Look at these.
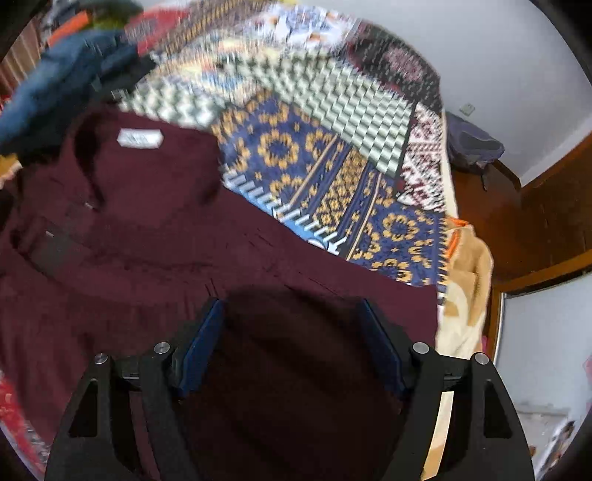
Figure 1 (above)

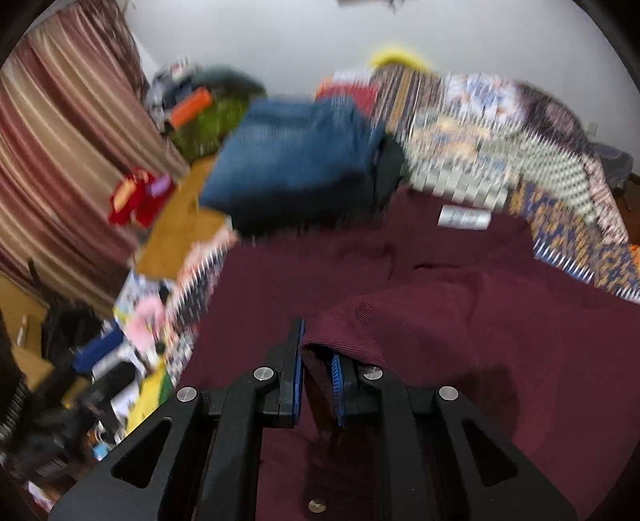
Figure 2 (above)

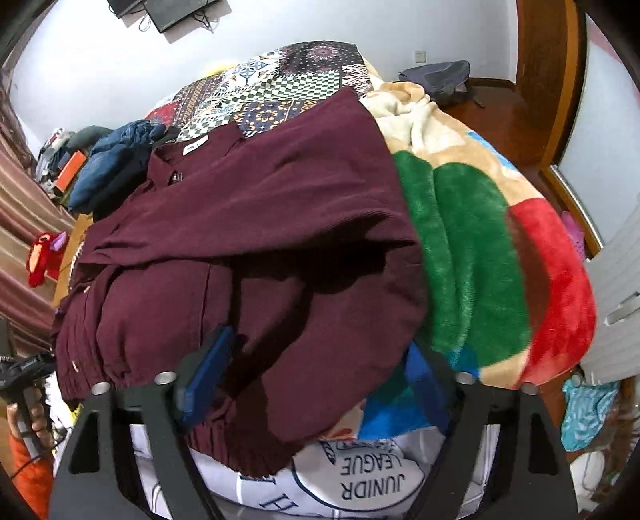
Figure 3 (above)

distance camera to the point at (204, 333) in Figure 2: 27 centimetres.
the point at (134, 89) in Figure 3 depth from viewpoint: 97 centimetres.
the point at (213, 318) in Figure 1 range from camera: 10 centimetres.
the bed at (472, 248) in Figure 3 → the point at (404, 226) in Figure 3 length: 8 centimetres.
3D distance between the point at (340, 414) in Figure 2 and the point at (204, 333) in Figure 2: 26 centimetres.
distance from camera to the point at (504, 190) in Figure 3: 16 centimetres.
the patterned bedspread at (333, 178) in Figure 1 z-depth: 22 centimetres.
